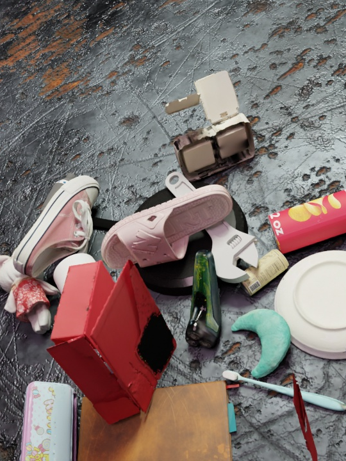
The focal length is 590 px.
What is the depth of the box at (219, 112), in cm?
105.4
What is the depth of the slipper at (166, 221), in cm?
95.7
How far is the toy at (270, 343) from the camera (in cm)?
89.0
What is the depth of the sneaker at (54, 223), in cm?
105.5
